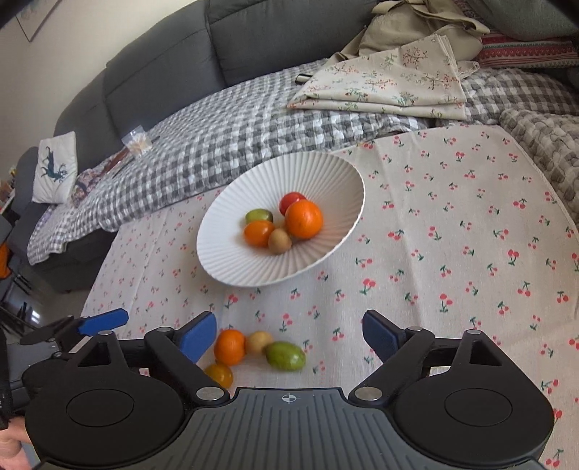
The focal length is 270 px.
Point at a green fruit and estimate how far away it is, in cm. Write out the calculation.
Location: (282, 354)
Opposite edges: (265, 356), (305, 356)
Size in pixels = 305 - 265 = 40 px
Actual size ≈ 3.4 cm
Distance from the camera = focal length × actual size / size in pixels = 270 × 3.4 / 40 = 22.9 cm
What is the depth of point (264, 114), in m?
0.47
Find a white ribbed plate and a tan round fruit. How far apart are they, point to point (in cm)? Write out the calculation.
White ribbed plate: at (324, 178), depth ≈ 33.3 cm
Tan round fruit: at (258, 340), depth ≈ 23.6 cm
Offset across the image ≈ 18.7 cm
Depth offset = 33.3 - 23.6 = 9.7 cm
Total distance = √(offset across the image² + depth offset²) = √(18.7² + 9.7²) = 21.1 cm
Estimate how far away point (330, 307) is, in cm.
25.1
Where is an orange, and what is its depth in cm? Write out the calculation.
Location: (304, 219)
Opposite edges: (304, 199), (304, 238)
Size in pixels = 238 - 199 = 39 px
Actual size ≈ 4.1 cm
Distance from the camera = focal length × actual size / size in pixels = 270 × 4.1 / 39 = 28.4 cm
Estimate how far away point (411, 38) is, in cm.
40.3
